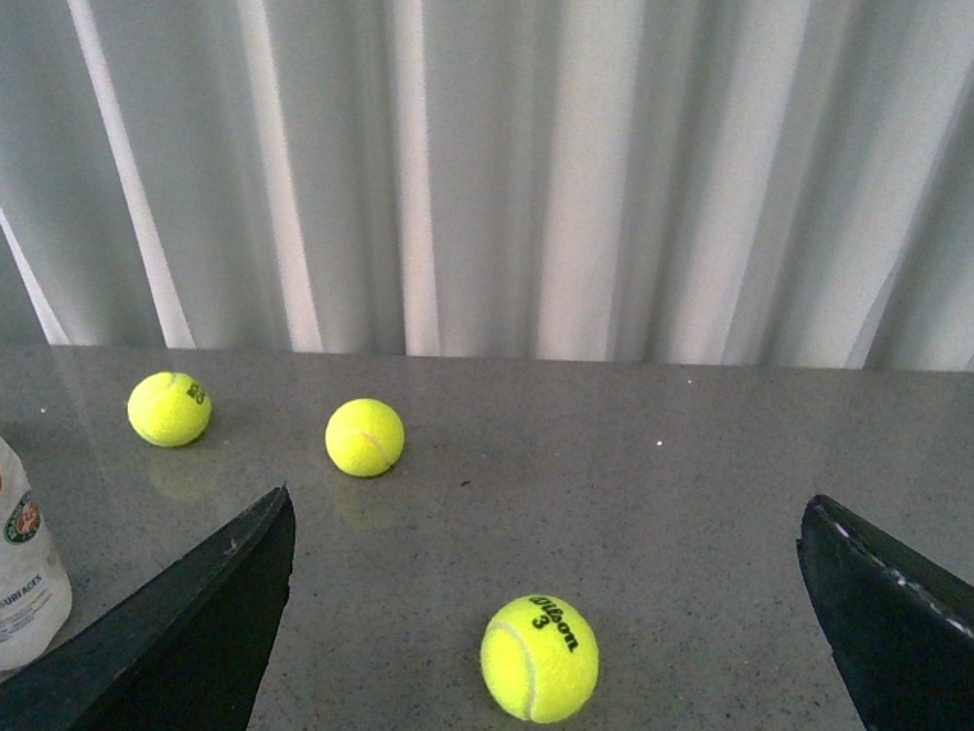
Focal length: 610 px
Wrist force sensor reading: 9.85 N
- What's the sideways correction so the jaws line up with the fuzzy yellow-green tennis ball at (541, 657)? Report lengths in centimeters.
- Right by 2.0 cm.
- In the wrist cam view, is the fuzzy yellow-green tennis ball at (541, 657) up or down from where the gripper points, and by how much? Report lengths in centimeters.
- Down by 22.3 cm.
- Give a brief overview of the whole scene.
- Three yellow-green tennis balls are spread over a dark speckled surface, with a pale grey curtain hanging behind it. A white container with printing on it is partly visible at the left edge. Two dark gripper fingers reach in from the lower left and lower right.
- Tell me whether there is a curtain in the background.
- Yes, there is a pale curtain in the background.
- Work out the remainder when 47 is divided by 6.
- The remainder is 5
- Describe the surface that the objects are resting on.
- They are resting on a dark grey, speckled, slightly glossy surface.
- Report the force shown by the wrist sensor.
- 9.85 N
